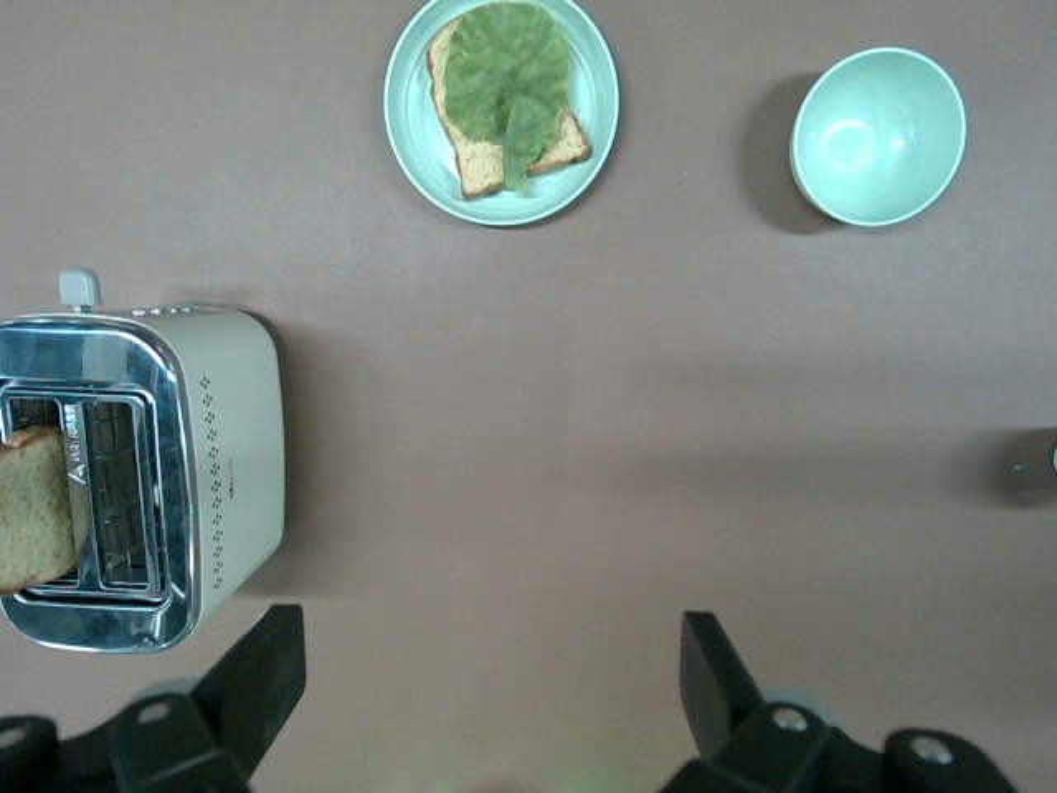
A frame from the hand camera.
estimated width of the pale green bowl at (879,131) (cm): 13.3
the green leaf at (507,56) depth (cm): 52.3
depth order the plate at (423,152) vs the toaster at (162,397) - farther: plate
